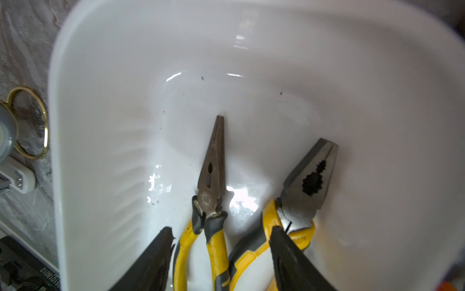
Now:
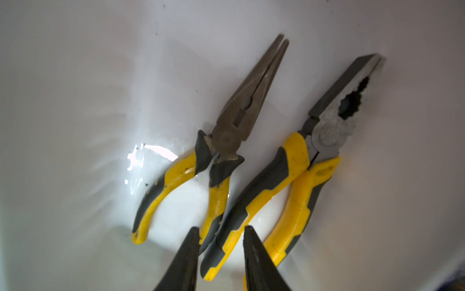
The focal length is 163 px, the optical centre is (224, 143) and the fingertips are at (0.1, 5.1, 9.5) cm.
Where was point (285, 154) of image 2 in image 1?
[262, 222]
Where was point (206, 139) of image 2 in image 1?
[195, 202]
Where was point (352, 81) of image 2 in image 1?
[310, 164]
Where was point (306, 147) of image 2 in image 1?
[278, 217]
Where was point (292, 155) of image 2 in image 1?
[267, 224]
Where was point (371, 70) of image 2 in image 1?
[326, 156]
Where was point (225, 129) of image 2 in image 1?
[203, 191]
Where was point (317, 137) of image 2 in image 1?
[287, 210]
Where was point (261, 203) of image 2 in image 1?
[247, 262]
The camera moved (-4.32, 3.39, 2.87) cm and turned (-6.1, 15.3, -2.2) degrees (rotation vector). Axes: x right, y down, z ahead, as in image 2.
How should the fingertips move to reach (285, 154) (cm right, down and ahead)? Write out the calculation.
Same point in image 1: (262, 222)
Lens distortion: small
With the camera's turn undone = (262, 222) rotated by (6.1, -15.3, 2.2) degrees = (215, 200)
Shift in x = 215 - 285 = -70 px
Pixels from centre = 215 - 224 = -9 px
Depth = (focal length * move right - pixels from centre * move ahead) / shift = (163 * (-4.32) - (-9) * 2.87) / (-70) = (-704.16 - (-25.83)) / (-70) = -678.33 / (-70) = 9.7 cm
Right of the camera = (x - centre x) * depth / focal length = (285 - 224) * 9.7 / 163 = 3.6 cm
Down from the camera = (y - centre y) * depth / focal length = (154 - 143) * 9.7 / 163 = 0.7 cm
Offset = (right, down, depth) - fingertips = (3.6, 0.7, 9.7) - (0.1, 5.1, 9.5) = (3.5, -4.4, 0.2) cm
Between the fingers? no
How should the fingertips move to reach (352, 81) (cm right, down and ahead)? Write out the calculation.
Same point in image 1: (310, 164)
Lens distortion: small
With the camera's turn undone = (310, 164) rotated by (6.1, -15.3, 2.2) degrees = (259, 147)
Shift in x = 259 - 352 = -93 px
Pixels from centre = 259 - 224 = 35 px
Depth = (focal length * move right - pixels from centre * move ahead) / shift = (163 * (-4.32) - 35 * 2.87) / (-93) = (-704.16 - 100.45) / (-93) = -804.61 / (-93) = 8.7 cm
Right of the camera ~ 6.9 cm
Down from the camera ~ -3.1 cm
Offset = (right, down, depth) - fingertips = (6.9, -3.1, 8.7) - (0.1, 5.1, 9.5) = (6.8, -8.2, -0.8) cm
Between the fingers? no
